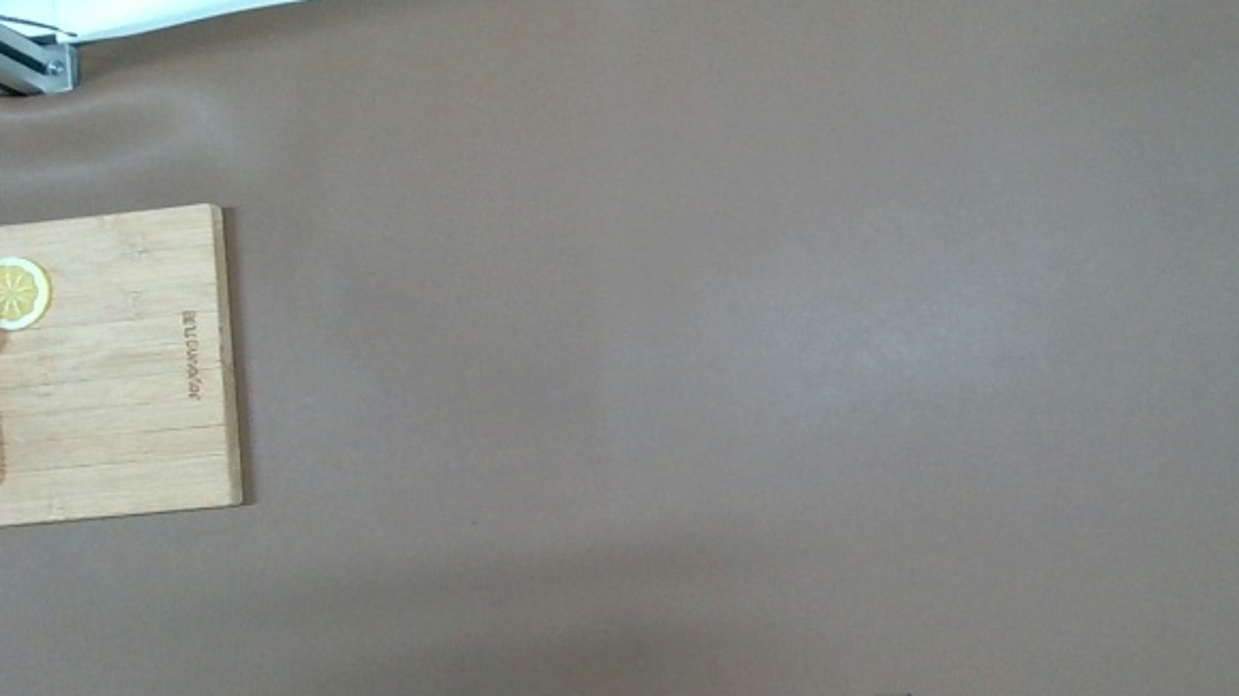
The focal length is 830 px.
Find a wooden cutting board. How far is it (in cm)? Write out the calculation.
Location: (116, 384)
Edge pixels: (100, 217), (121, 514)
Apparent size = sqrt((121 - 100)^2 + (514 - 217)^2) = 298 px
Physical size: about 23.7 cm
Distance from the camera = focal length * physical size / apparent size = 830 * 23.7 / 298 = 66.0 cm
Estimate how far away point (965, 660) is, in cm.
61.0
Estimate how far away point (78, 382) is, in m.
0.65
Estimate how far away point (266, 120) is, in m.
0.66
